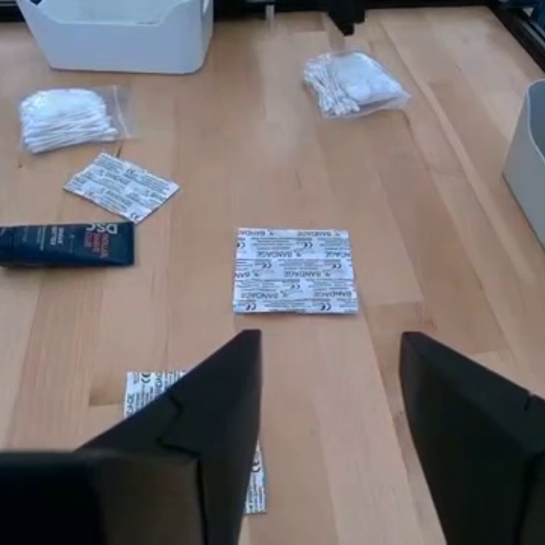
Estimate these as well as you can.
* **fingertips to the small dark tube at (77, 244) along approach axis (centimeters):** 26
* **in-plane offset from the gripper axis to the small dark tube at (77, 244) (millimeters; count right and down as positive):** [-170, 56]
